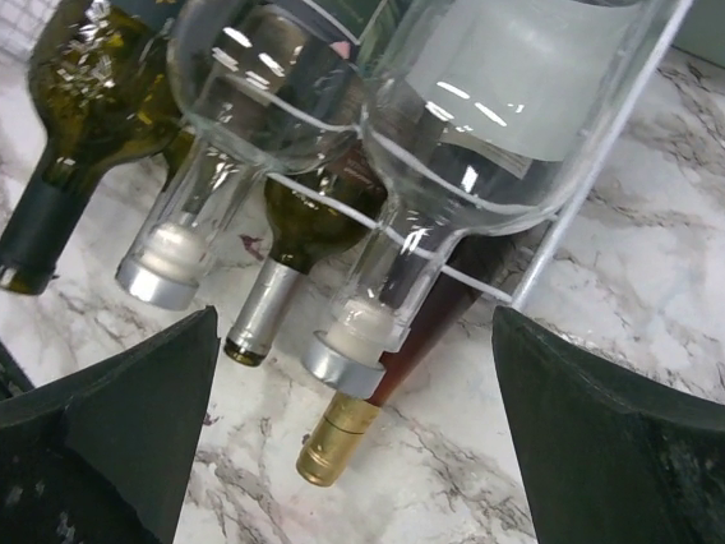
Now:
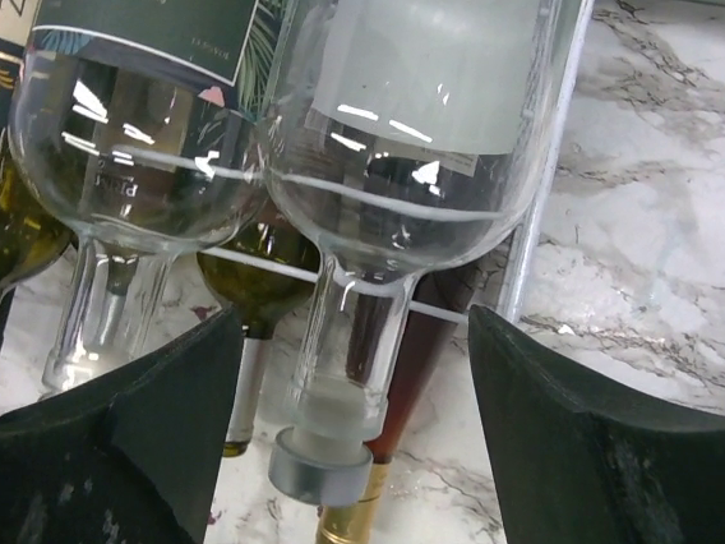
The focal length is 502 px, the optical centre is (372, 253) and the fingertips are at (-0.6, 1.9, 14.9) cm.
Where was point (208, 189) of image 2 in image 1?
[306, 126]
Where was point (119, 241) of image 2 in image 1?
[227, 144]
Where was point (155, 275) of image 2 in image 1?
[242, 183]
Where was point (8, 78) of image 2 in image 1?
out of view
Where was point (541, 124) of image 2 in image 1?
[591, 146]
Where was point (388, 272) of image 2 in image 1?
[437, 226]
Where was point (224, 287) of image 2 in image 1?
[279, 219]
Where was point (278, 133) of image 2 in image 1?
[386, 92]
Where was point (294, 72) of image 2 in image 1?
[404, 50]
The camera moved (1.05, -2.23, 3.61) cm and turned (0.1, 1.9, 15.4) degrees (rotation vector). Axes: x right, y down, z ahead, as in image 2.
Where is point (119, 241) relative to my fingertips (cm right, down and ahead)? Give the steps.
Match in image 1: (227, 144)
Lens distortion: small
Without the rotation = (227, 144) rotated by (-0.1, -1.9, -15.4) degrees = (185, 189)
Parallax in x = 185 - 119 = 66 px
Pixels from centre = 185 - 372 = -187 px
Depth = (focal length * move right - pixels from centre * move ahead) / parallax = (502 * 1.05 - (-187) * 3.61) / 66 = (527.1 - (-675.07)) / 66 = 1202.17 / 66 = 18.2 cm
Right of the camera = (x - centre x) * depth / focal length = (119 - 372) * 18.2 / 502 = -9.2 cm
Down from the camera = (y - centre y) * depth / focal length = (241 - 253) * 18.2 / 502 = -0.4 cm
Offset = (right, down, depth) - fingertips = (-9.2, -0.4, 18.2) - (-0.6, 1.9, 14.9) = (-8.6, -2.3, 3.3) cm
Between the fingers? no
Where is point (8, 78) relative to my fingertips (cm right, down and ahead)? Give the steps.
Match in image 1: out of view, so can't triangulate
Depth: about 18.8 cm
Right of the camera: about -13.9 cm
Down from the camera: about -6.7 cm
Offset = (right, down, depth) - fingertips = (-13.9, -6.7, 18.8) - (-0.6, 1.9, 14.9) = (-13.3, -8.6, 3.9) cm
Between the fingers? no
